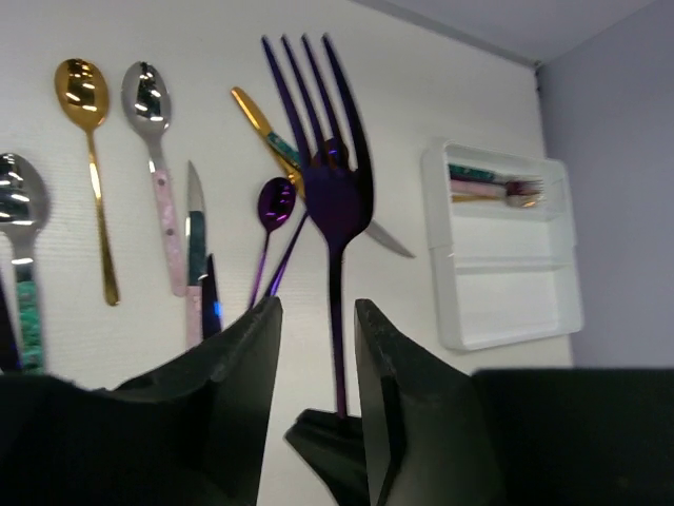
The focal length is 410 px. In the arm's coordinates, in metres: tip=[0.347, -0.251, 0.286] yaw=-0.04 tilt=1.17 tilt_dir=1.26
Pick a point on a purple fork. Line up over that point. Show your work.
Purple fork: pixel (340, 195)
Spot straight below the gripper: (170, 329)
Gap right in the picture ≈ 0.004 m
Gap up in the picture ≈ 0.040 m
Picture right, in the arm's axes = (cos(yaw), sin(yaw)) = (cos(-0.04), sin(-0.04)) = (0.999, -0.040)
Picture up, in the arm's axes = (-sin(yaw), cos(yaw)) = (0.040, 0.999)
Move = gap right × picture right + gap up × picture up = 0.004 × (0.999, -0.040) + 0.040 × (0.040, 0.999) = (0.006, 0.040) m
Goal = tip + move = (0.347, -0.251) + (0.006, 0.040) = (0.353, -0.211) m
Length of the move = √(0.006² + 0.040²) = 0.040 m
Lined up before moving (within 0.02 m)? 0.040 ≥ 0.02, so no
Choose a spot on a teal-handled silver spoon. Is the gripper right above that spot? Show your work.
Teal-handled silver spoon: pixel (24, 197)
Spot straight below the gripper: (170, 329)
Gap right in the picture ≈ -0.117 m
Gap up in the picture ≈ 0.094 m
Picture right, in the arm's axes = (cos(yaw), sin(yaw)) = (cos(-0.04), sin(-0.04)) = (0.999, -0.040)
Picture up, in the arm's axes = (-sin(yaw), cos(yaw)) = (0.040, 0.999)
Move = gap right × picture right + gap up × picture up = -0.117 × (0.999, -0.040) + 0.094 × (0.040, 0.999) = (-0.113, 0.099) m
Goal = tip + move = (0.347, -0.251) + (-0.113, 0.099) = (0.234, -0.152) m
Length of the move = √((-0.113)² + 0.099²) = 0.150 m
Lined up (within 0.02 m)? 0.150 ≥ 0.02, so no
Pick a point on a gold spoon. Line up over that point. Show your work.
Gold spoon: pixel (80, 84)
Spot straight below the gripper: (170, 329)
Gap right in the picture ≈ -0.092 m
Gap up in the picture ≈ 0.196 m
Picture right, in the arm's axes = (cos(yaw), sin(yaw)) = (cos(-0.04), sin(-0.04)) = (0.999, -0.040)
Picture up, in the arm's axes = (-sin(yaw), cos(yaw)) = (0.040, 0.999)
Move = gap right × picture right + gap up × picture up = -0.092 × (0.999, -0.040) + 0.196 × (0.040, 0.999) = (-0.084, 0.199) m
Goal = tip + move = (0.347, -0.251) + (-0.084, 0.199) = (0.263, -0.052) m
Length of the move = √((-0.084)² + 0.199²) = 0.216 m
Lined up before moving (within 0.02 m)? 0.216 ≥ 0.02, so no
